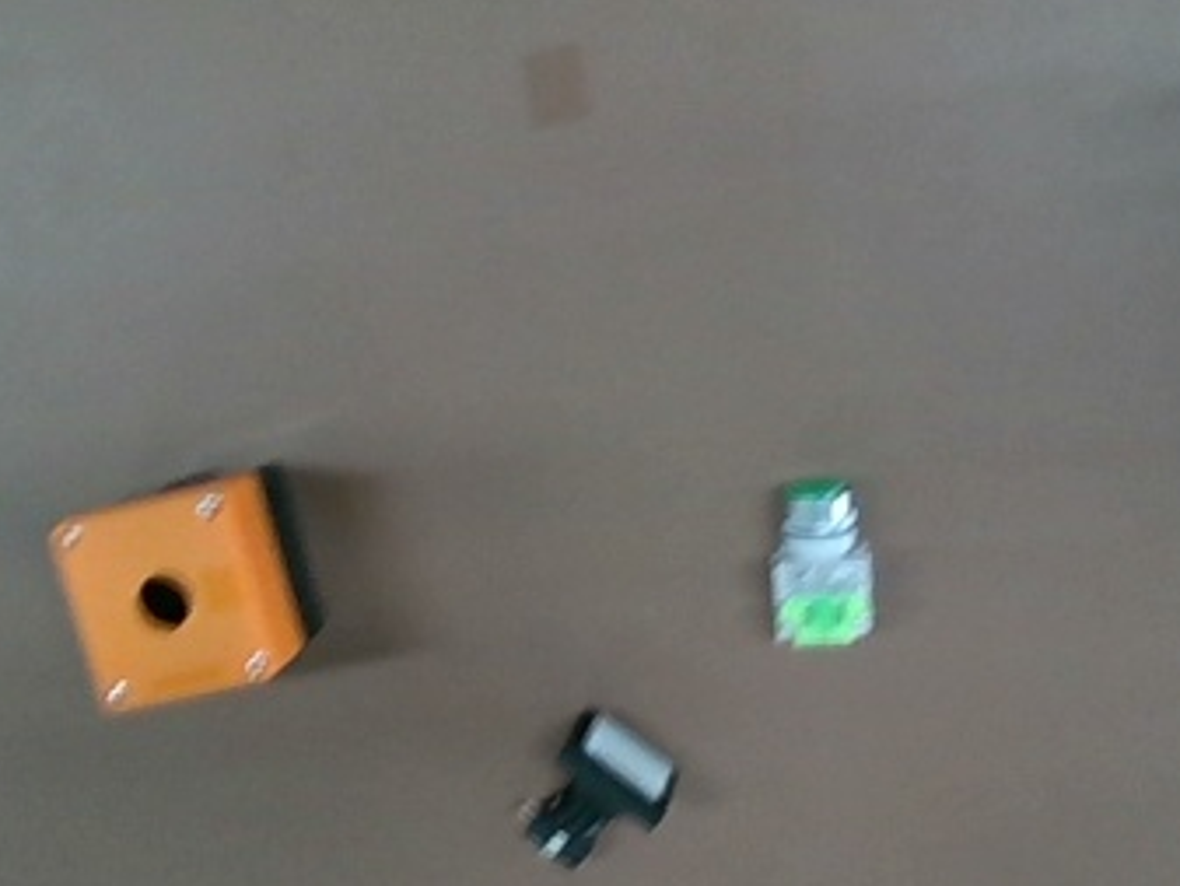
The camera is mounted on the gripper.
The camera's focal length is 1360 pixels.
Prompt: Give your best guess for how wide the orange box is.
Response: 3.3 in

